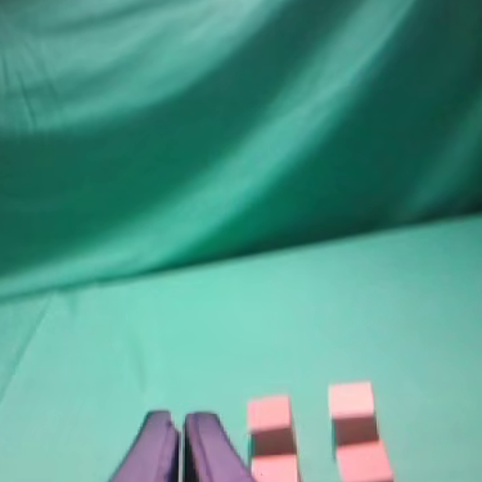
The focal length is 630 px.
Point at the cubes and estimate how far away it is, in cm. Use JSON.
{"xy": [352, 413], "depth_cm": 44.0}
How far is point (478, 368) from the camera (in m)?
0.476
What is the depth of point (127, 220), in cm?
78.0
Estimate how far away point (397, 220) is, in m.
0.726
